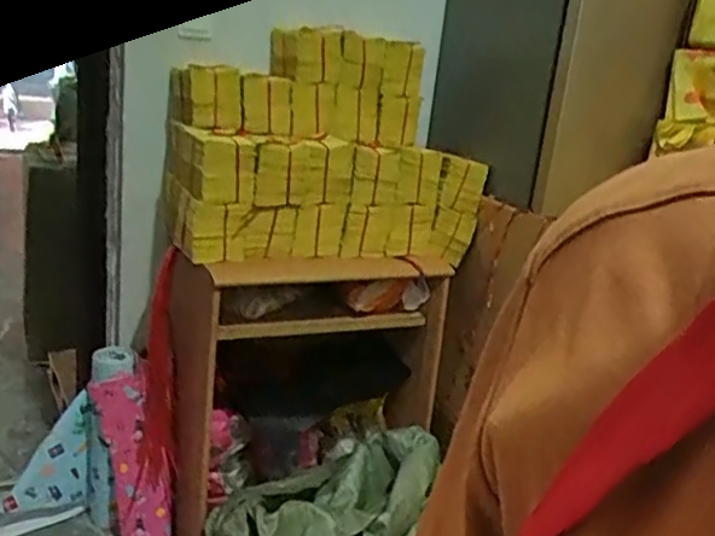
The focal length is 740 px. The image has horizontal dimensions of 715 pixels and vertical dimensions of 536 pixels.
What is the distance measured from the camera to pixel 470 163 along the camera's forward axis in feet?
6.45

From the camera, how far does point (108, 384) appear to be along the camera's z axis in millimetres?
1870

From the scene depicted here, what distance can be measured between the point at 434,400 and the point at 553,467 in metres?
1.81

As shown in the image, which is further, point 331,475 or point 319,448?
point 319,448

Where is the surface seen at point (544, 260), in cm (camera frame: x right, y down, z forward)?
(6.3, -0.3, 25.0)

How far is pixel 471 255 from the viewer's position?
2.00 metres

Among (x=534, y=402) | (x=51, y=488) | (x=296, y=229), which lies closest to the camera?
(x=534, y=402)

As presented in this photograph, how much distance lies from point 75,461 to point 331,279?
33.48 inches

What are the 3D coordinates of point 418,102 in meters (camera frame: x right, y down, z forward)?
(0.178, -0.486, 2.155)

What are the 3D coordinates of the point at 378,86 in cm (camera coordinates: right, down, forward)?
(5.8, -49.7, 201.2)

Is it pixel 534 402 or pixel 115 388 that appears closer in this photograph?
pixel 534 402

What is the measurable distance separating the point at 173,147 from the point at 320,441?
3.219 feet

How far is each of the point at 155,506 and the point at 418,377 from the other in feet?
2.53

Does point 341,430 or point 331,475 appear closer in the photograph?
point 331,475

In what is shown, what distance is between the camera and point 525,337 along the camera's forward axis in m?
0.24

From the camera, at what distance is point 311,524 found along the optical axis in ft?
5.23

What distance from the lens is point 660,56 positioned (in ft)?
5.91

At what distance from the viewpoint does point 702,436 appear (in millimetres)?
160

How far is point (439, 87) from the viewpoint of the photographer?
2.32 m

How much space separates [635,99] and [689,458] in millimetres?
1819

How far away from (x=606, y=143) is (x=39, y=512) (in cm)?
176.2

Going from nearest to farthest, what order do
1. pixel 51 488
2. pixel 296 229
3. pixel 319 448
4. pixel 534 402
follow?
pixel 534 402 < pixel 296 229 < pixel 51 488 < pixel 319 448

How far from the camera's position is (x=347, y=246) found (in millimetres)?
1829
